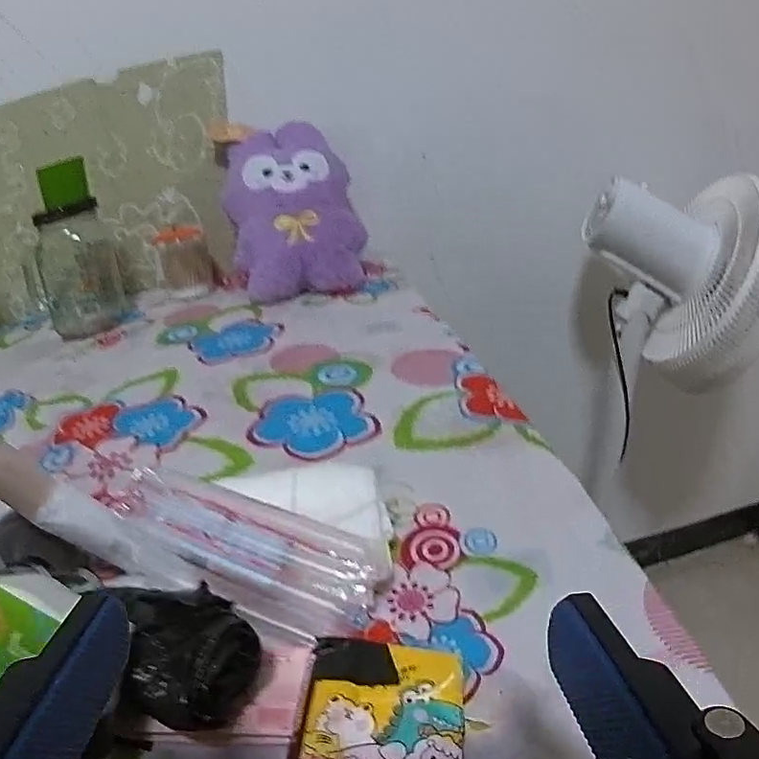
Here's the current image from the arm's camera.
Q1. In camera-relative terms, what left/right, up/down and forward/back movement carries the white fan at [717, 269] to the position of the purple plush rabbit at [302, 235]? Report lengths in metres.
A1. 0.465 to the left, 0.010 up, 0.014 forward

Q2. From this view, does the purple plush rabbit appear wider than 0.3 m?
A2. No.

